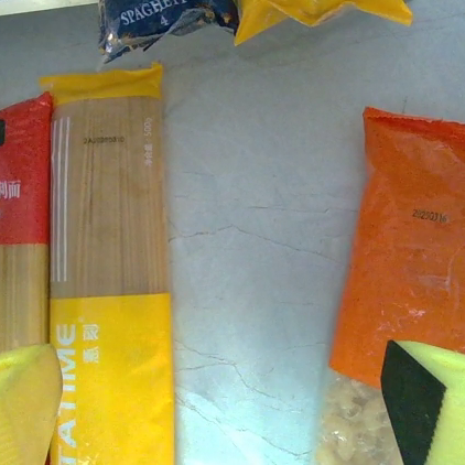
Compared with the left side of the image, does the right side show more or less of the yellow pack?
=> less
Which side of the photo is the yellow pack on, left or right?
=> left
